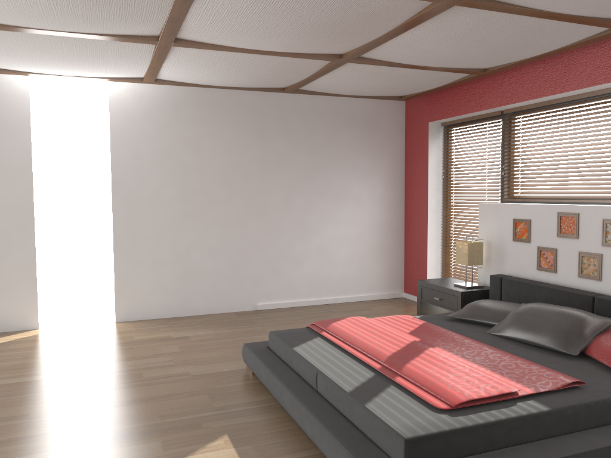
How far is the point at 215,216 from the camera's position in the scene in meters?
5.70

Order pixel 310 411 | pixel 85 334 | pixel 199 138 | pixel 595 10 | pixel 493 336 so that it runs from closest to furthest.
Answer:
pixel 310 411 → pixel 595 10 → pixel 493 336 → pixel 85 334 → pixel 199 138

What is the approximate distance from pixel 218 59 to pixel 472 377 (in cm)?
296

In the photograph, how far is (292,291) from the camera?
6.07 metres

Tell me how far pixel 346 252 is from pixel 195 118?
2.31 meters

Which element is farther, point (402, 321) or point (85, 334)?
point (85, 334)

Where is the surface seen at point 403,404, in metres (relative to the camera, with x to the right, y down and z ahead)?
(0.46, 0.82, 2.48)

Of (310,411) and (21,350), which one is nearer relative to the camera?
(310,411)

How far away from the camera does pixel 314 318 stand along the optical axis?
5.53 metres

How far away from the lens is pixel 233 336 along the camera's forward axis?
4.83 meters

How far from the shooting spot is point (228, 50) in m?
3.93

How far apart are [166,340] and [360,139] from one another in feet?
10.5

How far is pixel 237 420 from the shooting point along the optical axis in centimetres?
305

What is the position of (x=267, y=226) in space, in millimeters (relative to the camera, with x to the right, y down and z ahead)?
(-430, -30, 5918)

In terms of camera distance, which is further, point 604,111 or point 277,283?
point 277,283

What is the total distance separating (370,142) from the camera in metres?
6.32

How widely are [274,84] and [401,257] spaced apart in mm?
2730

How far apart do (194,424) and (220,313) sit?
9.19 feet

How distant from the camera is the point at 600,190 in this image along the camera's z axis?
4249mm

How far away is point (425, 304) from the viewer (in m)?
5.34

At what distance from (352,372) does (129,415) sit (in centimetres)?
135

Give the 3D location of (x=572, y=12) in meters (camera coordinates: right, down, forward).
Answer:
(1.58, -1.28, 3.14)

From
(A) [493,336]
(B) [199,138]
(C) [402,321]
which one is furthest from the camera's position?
(B) [199,138]
